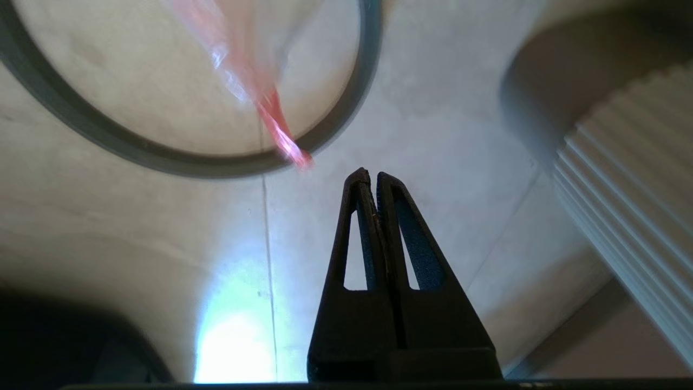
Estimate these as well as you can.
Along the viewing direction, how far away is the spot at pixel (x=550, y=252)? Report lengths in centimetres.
Close to 52.3 cm.
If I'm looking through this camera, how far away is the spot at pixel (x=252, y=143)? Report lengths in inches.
12.7 in.
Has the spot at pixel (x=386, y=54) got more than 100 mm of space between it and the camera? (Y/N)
Y
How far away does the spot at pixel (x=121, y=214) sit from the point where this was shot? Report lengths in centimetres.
I'd estimate 35.3 cm.
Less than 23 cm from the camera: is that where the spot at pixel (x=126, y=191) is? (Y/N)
N
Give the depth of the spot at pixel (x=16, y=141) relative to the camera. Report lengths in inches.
Depth: 11.2 in.
